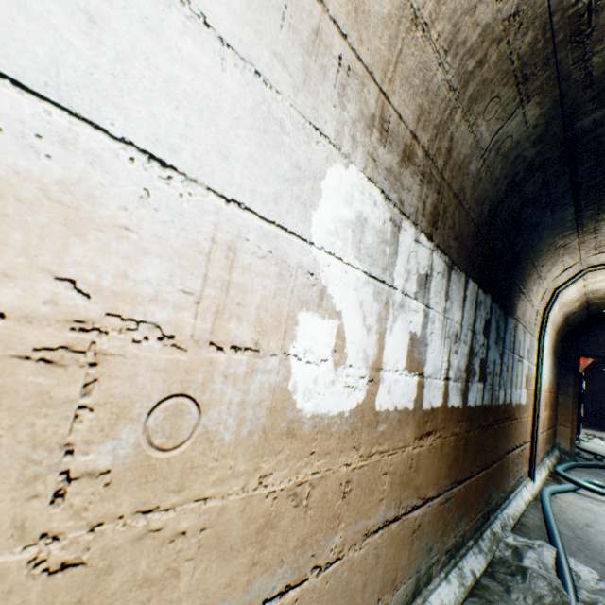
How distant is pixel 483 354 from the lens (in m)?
2.26

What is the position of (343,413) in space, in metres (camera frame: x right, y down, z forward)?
(0.14, 0.38, 1.03)

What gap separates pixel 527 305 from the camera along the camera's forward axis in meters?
3.49

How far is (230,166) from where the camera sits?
0.69m

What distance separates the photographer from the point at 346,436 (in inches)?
41.3

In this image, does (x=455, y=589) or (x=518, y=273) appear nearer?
(x=455, y=589)

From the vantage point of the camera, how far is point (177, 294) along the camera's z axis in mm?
617

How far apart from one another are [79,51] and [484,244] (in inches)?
91.9

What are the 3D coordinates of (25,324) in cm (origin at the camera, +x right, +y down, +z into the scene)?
(-42, 3, 46)

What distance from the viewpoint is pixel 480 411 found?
7.38 ft

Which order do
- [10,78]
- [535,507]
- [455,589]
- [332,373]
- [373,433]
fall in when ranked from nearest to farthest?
[10,78] → [332,373] → [373,433] → [455,589] → [535,507]

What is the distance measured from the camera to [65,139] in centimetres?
48

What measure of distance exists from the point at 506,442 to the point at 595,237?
243 cm

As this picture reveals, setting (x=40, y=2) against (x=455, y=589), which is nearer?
(x=40, y=2)

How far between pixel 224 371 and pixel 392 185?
99cm

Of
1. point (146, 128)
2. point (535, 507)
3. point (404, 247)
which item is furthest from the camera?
point (535, 507)

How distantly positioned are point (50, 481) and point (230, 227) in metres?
0.56

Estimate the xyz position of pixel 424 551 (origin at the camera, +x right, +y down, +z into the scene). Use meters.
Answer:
(0.64, 1.30, 1.57)

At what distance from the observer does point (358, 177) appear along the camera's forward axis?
1.06 meters

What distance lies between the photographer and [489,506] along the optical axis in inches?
99.0

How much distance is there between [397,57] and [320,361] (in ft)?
3.79

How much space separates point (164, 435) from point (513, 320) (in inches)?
133

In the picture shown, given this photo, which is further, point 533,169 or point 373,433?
point 533,169
